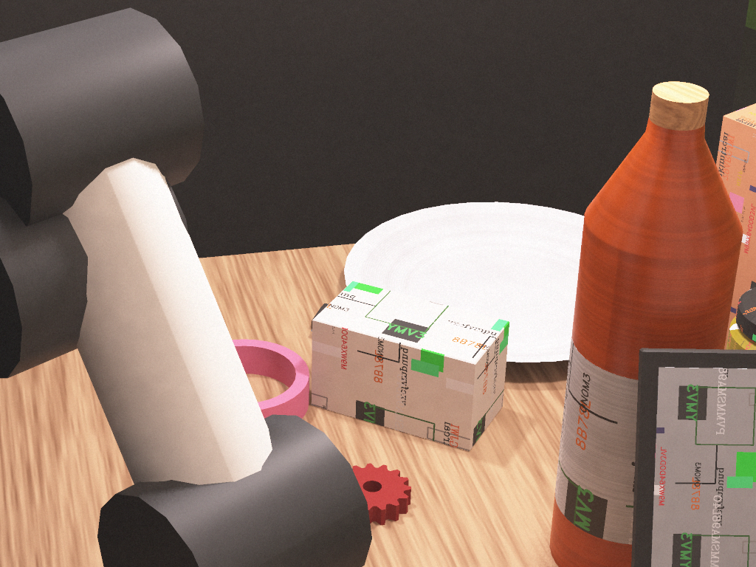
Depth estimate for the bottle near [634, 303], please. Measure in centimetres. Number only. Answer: 85.1
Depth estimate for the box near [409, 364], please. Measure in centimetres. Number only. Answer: 106.2
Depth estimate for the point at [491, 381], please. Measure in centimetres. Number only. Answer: 108.1
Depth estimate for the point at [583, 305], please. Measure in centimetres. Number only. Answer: 88.1
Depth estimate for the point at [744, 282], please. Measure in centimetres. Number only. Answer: 109.8
